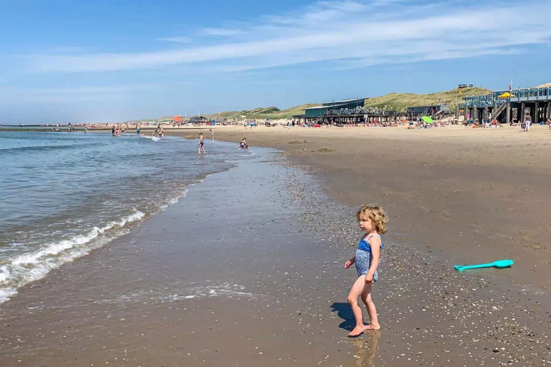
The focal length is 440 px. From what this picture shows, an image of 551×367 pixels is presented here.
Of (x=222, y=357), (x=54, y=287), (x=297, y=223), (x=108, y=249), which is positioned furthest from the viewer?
(x=297, y=223)

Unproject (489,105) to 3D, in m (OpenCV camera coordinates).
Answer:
(26.56, -9.75, 54.19)

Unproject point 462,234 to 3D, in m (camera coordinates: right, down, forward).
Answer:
(3.11, 0.85, 7.23)

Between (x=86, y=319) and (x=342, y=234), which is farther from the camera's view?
(x=342, y=234)

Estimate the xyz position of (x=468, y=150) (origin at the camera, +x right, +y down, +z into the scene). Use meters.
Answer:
(9.51, -1.65, 21.44)

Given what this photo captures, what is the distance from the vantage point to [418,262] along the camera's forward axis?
596cm

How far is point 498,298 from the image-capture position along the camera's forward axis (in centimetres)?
470

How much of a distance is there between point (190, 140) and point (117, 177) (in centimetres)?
3943

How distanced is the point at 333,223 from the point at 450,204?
2.95 metres

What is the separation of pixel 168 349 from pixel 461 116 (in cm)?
7671

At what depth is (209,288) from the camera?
17.1ft

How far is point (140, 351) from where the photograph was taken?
3.73 m

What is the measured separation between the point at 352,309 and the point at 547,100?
48459 millimetres

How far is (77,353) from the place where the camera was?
12.3ft

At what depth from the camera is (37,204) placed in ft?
35.8

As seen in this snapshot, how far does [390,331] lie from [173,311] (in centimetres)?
221

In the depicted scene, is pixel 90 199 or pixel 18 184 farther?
pixel 18 184

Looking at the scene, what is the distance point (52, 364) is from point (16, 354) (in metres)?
0.44

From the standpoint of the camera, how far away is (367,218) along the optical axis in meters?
4.15

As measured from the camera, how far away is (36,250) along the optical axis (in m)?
6.84

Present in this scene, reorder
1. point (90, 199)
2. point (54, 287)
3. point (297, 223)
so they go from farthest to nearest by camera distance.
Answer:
point (90, 199), point (297, 223), point (54, 287)

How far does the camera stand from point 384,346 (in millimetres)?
3768

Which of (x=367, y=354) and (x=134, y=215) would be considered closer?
(x=367, y=354)
